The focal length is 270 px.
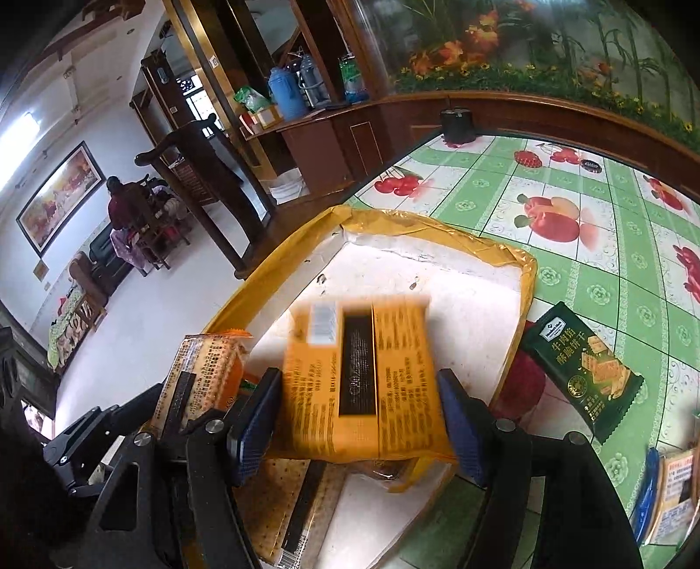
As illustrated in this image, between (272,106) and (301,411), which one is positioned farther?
(272,106)

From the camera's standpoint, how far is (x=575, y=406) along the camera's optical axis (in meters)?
0.110

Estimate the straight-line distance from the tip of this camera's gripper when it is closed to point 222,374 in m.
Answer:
0.078

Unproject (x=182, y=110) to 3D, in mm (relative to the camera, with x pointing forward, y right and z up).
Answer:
(2158, -2159, 2348)

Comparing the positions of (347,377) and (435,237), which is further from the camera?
(435,237)

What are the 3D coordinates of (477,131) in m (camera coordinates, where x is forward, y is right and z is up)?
(0.378, 0.217, 0.304)

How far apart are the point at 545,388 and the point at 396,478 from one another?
104 mm

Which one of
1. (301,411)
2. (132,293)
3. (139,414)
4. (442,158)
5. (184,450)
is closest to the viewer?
(184,450)

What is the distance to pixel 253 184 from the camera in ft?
3.124

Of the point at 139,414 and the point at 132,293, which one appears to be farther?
the point at 132,293

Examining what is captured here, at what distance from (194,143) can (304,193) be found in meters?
0.993

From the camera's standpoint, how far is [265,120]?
1.371 meters

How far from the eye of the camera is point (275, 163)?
5.679ft

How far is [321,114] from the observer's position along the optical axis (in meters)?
1.119

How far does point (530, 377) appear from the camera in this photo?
0.135 m

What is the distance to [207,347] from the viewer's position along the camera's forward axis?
148mm

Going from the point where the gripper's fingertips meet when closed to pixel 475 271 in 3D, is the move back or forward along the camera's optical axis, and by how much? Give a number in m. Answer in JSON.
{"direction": "forward", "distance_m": 0.056}

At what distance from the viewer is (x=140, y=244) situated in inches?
83.79

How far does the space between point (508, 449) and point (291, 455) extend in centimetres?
7.6

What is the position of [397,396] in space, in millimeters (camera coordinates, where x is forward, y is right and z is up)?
(100, 16, -37)

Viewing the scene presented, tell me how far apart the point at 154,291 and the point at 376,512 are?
294.5 cm

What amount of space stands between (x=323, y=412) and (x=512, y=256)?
0.145 meters

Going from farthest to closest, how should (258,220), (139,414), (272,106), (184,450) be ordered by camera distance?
(272,106), (258,220), (139,414), (184,450)

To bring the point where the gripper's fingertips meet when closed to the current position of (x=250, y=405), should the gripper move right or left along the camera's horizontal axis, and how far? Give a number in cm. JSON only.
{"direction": "left", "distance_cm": 3.8}

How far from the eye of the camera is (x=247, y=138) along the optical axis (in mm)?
1487

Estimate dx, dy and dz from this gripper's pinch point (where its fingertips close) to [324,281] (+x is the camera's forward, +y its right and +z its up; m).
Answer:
(0.109, -0.030, 0.054)

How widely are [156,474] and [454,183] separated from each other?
0.359m
